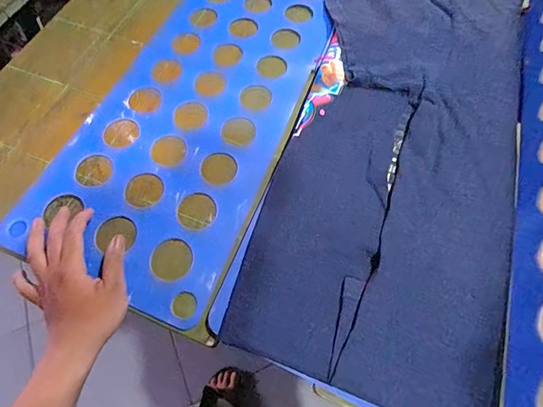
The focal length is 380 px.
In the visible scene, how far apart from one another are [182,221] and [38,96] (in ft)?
0.833

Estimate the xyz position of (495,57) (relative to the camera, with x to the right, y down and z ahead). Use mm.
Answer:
(273, -180, 466)

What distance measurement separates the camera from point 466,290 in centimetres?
35.1

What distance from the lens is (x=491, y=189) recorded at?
390 millimetres

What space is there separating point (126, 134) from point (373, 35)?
333 millimetres

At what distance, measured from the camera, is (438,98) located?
437 millimetres

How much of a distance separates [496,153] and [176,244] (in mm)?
341

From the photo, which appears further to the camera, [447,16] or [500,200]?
[447,16]

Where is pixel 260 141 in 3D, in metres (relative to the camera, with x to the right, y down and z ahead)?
(-0.014, -0.071, 0.432)

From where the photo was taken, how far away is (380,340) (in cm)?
34.2

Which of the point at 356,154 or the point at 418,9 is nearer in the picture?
the point at 356,154

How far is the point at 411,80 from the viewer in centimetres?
44.5

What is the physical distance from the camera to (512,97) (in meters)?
0.443

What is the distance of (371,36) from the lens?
0.478 meters

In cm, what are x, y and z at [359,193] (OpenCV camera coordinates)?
(8.7, -1.1, 39.1)

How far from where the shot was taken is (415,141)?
41.8cm

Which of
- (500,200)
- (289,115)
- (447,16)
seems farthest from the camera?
(447,16)

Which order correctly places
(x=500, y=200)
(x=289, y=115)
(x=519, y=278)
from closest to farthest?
(x=519, y=278)
(x=500, y=200)
(x=289, y=115)

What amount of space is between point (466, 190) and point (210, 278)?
0.263m

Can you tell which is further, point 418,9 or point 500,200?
point 418,9

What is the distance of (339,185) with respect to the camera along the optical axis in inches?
15.51

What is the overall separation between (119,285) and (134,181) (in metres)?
0.116

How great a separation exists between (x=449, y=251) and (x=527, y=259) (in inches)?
2.26
